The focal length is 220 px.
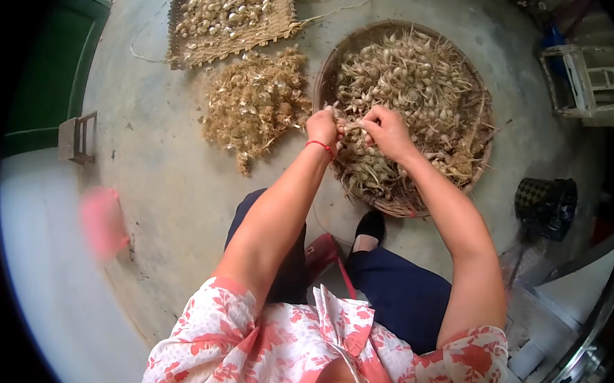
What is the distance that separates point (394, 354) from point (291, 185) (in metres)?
0.281

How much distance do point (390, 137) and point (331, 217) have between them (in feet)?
1.123

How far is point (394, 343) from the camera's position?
0.206 metres

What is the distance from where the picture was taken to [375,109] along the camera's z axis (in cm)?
35.1

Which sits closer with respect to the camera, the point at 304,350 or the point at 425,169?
the point at 304,350

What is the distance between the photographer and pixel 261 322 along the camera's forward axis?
220mm

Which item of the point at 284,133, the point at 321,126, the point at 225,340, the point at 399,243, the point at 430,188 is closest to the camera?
the point at 225,340

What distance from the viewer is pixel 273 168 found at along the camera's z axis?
2.004 feet

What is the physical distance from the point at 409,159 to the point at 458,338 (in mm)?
279

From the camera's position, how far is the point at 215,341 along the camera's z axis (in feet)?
0.484

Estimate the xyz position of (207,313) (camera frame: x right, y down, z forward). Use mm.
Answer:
(-104, 122, 175)

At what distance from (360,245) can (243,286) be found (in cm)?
41.9

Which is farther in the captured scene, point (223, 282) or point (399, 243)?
point (399, 243)

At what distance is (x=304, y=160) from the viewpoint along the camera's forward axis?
353 mm

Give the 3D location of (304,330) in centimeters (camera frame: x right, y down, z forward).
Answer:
(-0.7, 16.3, 21.5)

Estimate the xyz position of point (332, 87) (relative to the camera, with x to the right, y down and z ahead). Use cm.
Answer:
(6.4, -28.4, 53.3)

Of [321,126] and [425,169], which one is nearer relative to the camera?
[425,169]

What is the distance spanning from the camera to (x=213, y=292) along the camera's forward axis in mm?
201

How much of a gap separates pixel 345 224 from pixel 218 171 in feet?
1.357

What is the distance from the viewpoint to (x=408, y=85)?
1.532ft

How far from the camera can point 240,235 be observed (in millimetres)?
284

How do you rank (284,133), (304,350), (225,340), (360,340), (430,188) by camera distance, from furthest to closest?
(284,133) → (430,188) → (360,340) → (304,350) → (225,340)

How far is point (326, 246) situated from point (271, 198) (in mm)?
220
